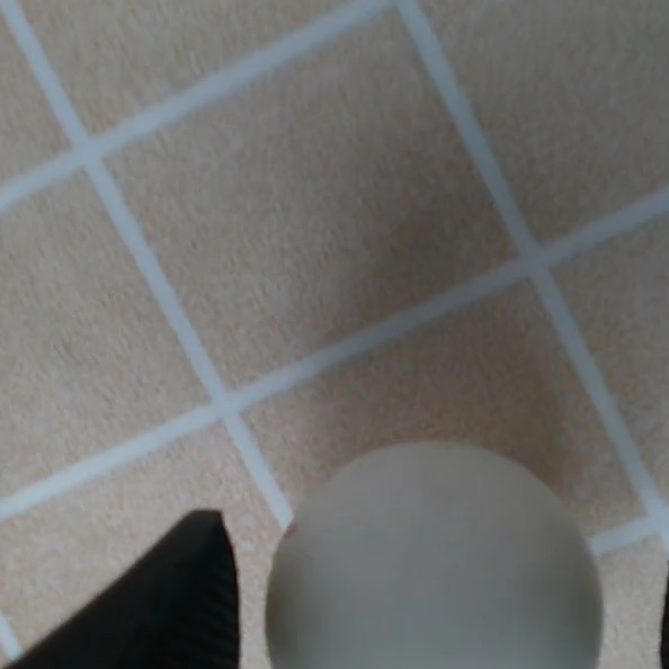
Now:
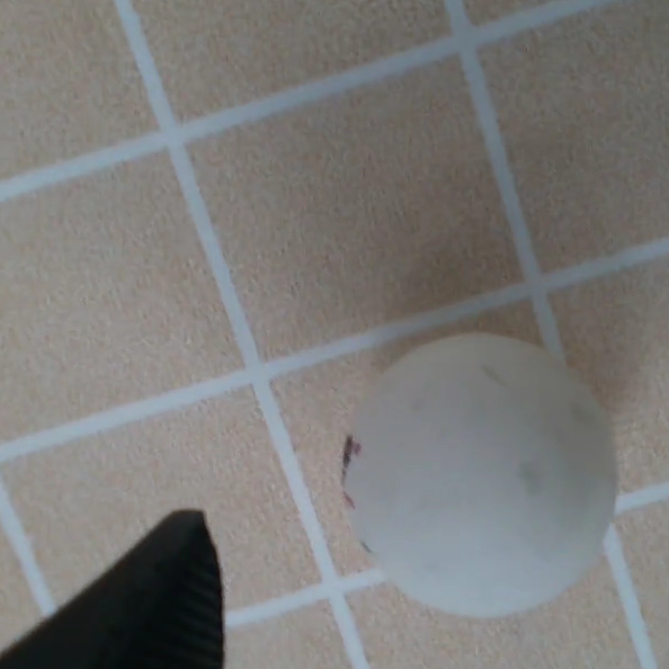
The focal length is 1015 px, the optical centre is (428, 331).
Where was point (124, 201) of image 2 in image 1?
out of view
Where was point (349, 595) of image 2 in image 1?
out of view
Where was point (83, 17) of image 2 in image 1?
out of view
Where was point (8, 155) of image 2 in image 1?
out of view
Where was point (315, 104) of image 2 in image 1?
out of view
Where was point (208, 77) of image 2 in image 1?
out of view
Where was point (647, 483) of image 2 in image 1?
out of view
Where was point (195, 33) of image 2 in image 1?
out of view
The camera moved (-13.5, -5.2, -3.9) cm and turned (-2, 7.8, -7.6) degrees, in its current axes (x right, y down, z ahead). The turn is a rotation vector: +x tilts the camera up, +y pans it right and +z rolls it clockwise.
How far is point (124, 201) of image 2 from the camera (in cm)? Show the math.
In image 1: out of view, so can't triangulate
Estimated depth: about 15.9 cm
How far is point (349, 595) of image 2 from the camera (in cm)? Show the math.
In image 1: out of view, so can't triangulate
Estimated depth: about 17.3 cm
